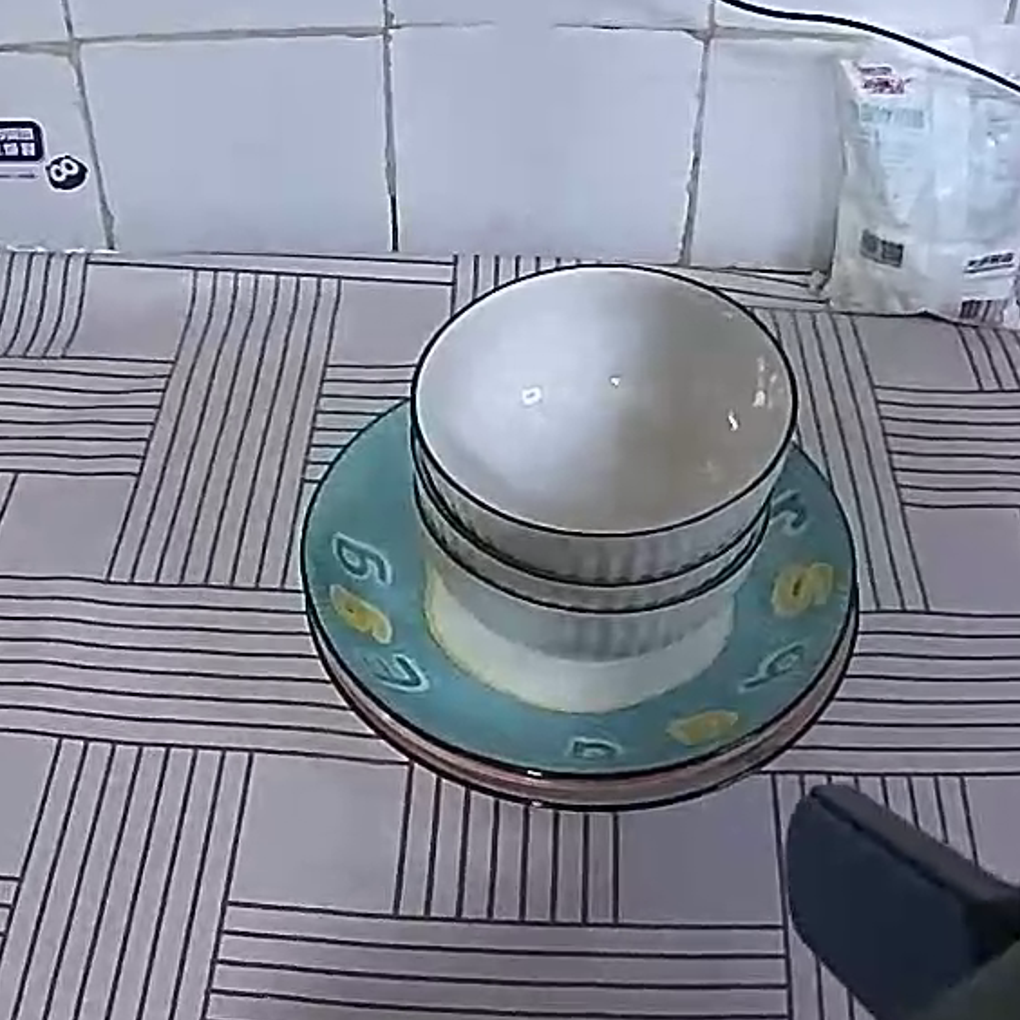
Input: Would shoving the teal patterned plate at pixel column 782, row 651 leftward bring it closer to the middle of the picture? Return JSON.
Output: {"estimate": "yes"}
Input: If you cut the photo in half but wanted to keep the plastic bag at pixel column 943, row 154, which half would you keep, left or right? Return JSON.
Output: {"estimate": "right"}
